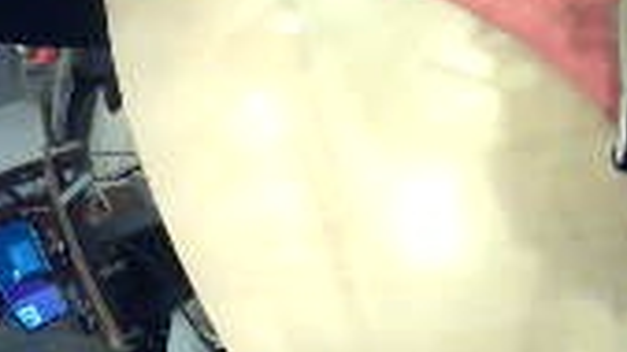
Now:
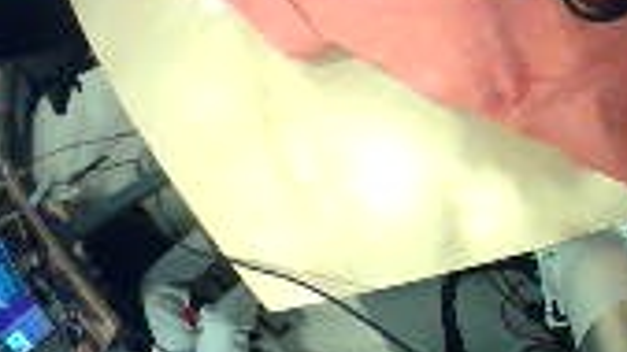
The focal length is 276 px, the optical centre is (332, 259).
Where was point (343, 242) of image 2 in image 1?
out of view
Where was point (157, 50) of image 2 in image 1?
[169, 111]
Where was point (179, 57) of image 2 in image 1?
[193, 134]
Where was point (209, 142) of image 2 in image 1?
[221, 258]
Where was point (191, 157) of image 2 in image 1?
[200, 260]
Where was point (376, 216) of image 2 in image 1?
out of view
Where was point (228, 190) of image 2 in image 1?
[238, 316]
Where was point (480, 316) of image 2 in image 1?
out of view
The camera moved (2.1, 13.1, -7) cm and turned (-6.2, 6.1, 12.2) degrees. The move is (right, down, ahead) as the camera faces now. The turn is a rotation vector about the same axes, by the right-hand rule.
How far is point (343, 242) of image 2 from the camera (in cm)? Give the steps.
In image 1: out of view, so can't triangulate
Depth by eye ≈ 30.0 cm
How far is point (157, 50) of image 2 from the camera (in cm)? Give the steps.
In image 1: (169, 111)
Lens distortion: too large to triangulate
Depth by eye ≈ 23.1 cm
